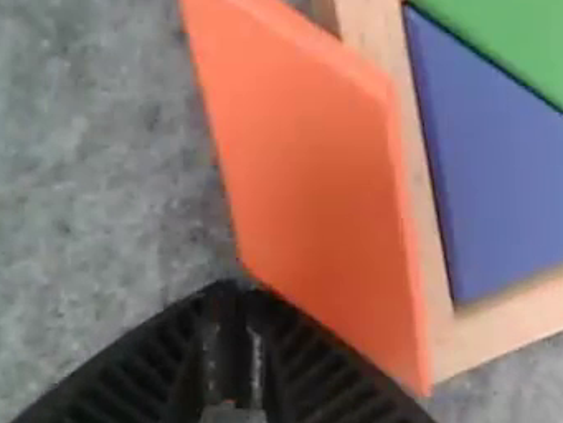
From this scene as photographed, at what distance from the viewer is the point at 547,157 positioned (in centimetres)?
12.5

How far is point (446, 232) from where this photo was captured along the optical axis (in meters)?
0.12

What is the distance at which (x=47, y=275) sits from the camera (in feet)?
0.35

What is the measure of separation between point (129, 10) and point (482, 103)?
0.182 ft

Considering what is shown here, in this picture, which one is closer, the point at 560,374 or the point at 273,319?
the point at 273,319

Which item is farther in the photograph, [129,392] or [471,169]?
[471,169]

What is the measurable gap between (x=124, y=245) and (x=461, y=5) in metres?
0.06

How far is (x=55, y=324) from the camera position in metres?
0.11

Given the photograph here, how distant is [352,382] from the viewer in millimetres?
103

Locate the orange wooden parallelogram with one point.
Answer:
(302, 175)

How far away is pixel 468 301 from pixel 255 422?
41 mm

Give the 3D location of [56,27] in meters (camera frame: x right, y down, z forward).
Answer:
(-0.030, -0.024, 0.098)

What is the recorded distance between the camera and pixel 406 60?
110 mm

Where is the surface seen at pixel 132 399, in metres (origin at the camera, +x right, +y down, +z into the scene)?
(-0.019, 0.024, 0.098)

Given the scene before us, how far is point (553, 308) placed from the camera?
134 millimetres

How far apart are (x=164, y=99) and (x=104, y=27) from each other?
0.01 metres

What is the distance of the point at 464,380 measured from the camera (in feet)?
0.47
